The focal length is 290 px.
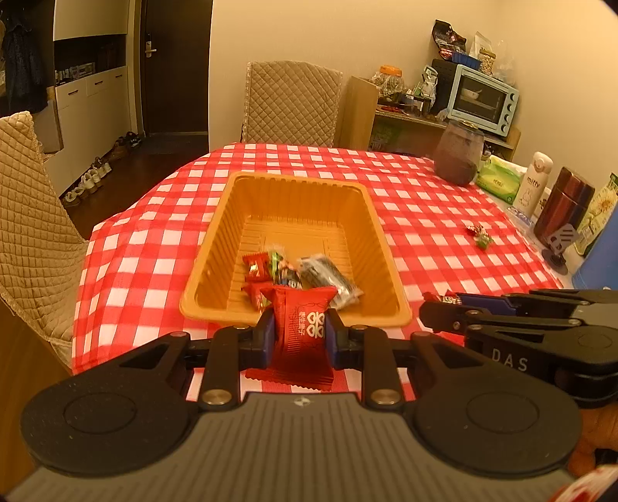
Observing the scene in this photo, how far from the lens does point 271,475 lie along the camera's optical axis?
0.037 meters

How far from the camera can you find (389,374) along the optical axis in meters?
0.069

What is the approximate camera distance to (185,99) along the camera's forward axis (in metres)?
2.631

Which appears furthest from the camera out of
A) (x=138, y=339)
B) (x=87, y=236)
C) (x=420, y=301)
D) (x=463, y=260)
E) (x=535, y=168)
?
(x=87, y=236)

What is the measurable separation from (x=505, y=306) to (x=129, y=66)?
11.019 feet

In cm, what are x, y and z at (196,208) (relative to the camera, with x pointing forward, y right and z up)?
(45.7, -17.5, 5.8)

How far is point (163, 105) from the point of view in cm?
265.0

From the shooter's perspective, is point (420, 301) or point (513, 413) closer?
point (513, 413)

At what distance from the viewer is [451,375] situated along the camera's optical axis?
0.207 feet

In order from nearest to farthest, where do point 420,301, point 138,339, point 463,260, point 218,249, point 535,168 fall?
1. point 138,339
2. point 218,249
3. point 420,301
4. point 463,260
5. point 535,168

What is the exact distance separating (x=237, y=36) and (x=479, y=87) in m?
1.240

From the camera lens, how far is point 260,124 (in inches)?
47.50

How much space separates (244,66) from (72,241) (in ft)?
3.683

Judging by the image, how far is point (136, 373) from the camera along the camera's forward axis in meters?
0.063

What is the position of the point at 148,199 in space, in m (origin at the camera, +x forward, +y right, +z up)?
(0.465, -0.276, 0.079)

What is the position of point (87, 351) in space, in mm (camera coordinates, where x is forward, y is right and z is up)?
(266, -266, -134)

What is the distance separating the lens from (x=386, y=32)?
115.9cm

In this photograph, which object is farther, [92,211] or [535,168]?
[92,211]

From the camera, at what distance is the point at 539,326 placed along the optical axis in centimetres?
9.9

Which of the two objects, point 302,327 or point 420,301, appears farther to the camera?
point 420,301

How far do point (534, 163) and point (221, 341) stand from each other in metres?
0.784

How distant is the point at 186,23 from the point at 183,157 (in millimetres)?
1480

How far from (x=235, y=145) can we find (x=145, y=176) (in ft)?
5.874
